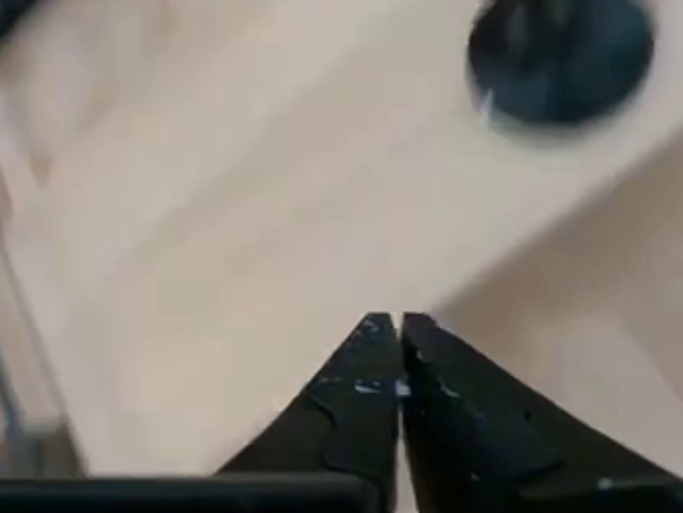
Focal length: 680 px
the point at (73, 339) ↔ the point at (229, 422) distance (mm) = 111
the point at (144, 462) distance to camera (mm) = 332
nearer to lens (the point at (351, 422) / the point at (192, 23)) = point at (351, 422)
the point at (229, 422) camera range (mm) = 311
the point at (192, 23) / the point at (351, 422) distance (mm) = 314
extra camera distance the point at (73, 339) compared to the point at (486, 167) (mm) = 97
